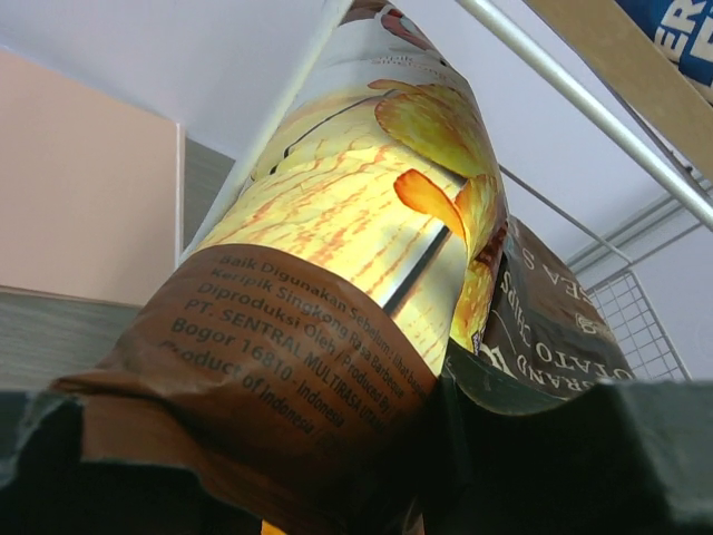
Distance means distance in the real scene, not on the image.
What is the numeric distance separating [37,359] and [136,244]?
14.9 centimetres

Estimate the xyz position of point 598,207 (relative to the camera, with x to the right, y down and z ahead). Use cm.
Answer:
(42.6, -11.0, 76.7)

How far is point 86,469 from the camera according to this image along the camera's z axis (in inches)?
1.25

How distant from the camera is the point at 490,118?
24.73 inches

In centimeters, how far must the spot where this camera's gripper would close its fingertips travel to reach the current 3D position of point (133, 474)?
12.0

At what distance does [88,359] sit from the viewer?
1.245 ft

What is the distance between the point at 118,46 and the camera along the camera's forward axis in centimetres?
52.9

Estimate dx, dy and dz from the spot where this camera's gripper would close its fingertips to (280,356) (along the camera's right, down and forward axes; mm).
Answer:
(-7, -6, -90)

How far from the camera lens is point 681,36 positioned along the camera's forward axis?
14.1cm

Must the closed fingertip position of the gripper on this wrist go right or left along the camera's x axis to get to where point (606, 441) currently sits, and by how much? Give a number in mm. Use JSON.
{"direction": "right", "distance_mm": 22}

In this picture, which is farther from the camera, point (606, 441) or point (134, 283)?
point (134, 283)

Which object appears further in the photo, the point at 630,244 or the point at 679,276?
the point at 630,244

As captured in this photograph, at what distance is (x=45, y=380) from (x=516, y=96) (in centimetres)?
63.2

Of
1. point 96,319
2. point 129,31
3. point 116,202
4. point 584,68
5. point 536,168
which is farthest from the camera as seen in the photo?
point 536,168

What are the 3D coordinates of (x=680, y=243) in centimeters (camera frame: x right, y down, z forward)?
(53.6, -4.4, 71.9)

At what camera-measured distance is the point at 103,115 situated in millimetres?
527

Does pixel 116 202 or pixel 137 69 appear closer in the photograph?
pixel 116 202

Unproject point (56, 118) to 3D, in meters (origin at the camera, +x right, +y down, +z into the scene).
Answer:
(-0.339, -0.170, 0.486)

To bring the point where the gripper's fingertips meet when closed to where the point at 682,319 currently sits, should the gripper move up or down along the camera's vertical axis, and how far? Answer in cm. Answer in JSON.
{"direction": "down", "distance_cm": 5.9}

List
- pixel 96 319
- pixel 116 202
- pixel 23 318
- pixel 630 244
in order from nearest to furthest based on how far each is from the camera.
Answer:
pixel 23 318, pixel 96 319, pixel 116 202, pixel 630 244

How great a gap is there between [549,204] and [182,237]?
59.5 centimetres

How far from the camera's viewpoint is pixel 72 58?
538mm

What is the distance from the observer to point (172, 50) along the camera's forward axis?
53.4 centimetres

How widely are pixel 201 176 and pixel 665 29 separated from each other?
1.779 ft

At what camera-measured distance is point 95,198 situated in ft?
1.518

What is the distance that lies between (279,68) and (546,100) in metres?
0.371

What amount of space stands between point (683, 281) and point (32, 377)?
2.821ft
